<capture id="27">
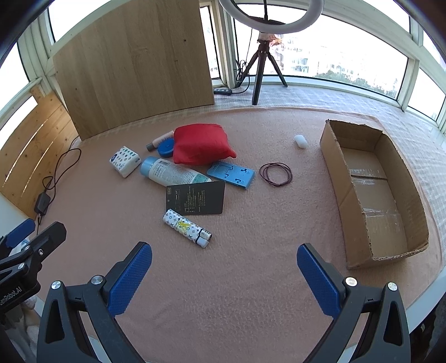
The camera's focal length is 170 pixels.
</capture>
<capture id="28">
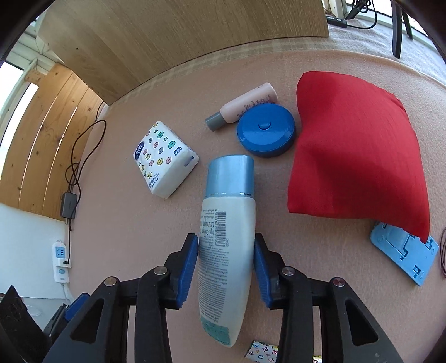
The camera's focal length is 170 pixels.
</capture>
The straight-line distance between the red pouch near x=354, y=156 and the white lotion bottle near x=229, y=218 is 7.7cm.
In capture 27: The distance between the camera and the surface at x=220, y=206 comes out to 25.0cm.
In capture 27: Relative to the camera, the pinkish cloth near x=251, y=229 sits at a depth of 23.4cm.
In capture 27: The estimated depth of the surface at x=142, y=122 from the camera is 44.6cm.
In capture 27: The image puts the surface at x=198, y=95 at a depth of 41.7cm.
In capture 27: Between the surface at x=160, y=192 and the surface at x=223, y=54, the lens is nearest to the surface at x=160, y=192.
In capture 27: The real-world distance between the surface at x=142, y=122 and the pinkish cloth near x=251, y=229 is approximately 44.1cm.
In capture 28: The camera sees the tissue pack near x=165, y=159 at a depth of 14.5cm.
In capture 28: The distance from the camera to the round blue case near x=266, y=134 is 12.4cm.
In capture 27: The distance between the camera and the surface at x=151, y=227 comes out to 25.3cm.
